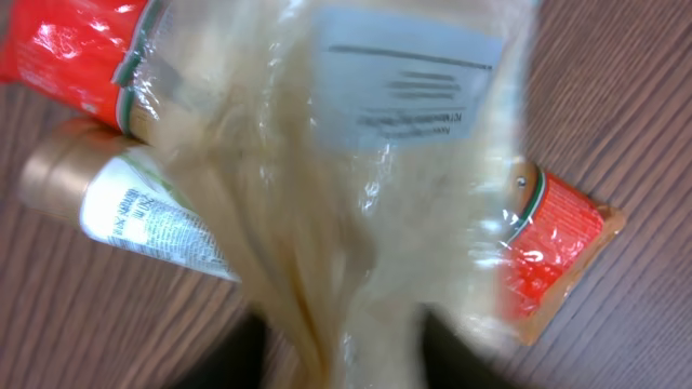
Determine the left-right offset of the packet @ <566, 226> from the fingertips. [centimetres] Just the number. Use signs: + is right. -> 11.5
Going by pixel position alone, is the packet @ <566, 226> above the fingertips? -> yes
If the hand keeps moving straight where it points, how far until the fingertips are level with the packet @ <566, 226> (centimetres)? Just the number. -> 8.6
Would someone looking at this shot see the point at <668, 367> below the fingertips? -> yes
